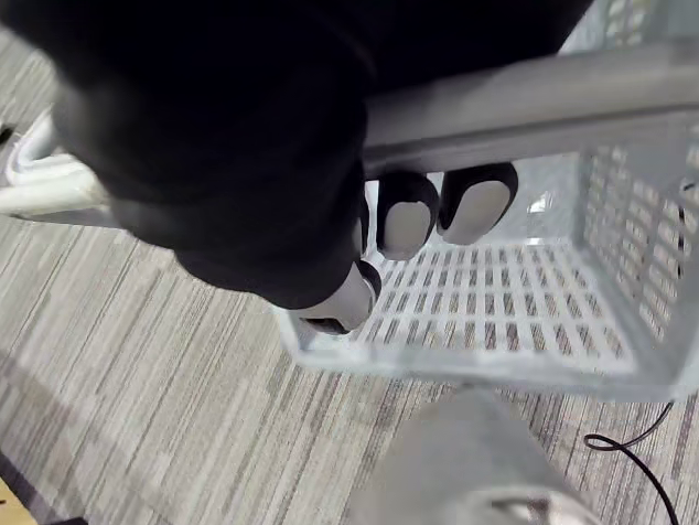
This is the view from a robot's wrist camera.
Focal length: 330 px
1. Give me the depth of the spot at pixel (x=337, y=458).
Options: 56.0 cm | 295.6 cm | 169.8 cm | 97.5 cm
56.0 cm
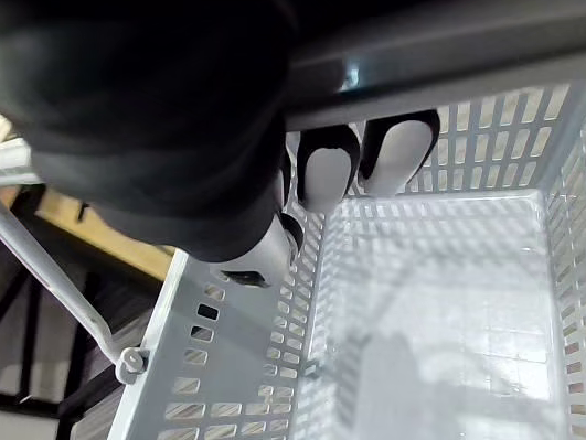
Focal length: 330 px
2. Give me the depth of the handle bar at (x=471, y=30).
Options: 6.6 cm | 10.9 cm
6.6 cm
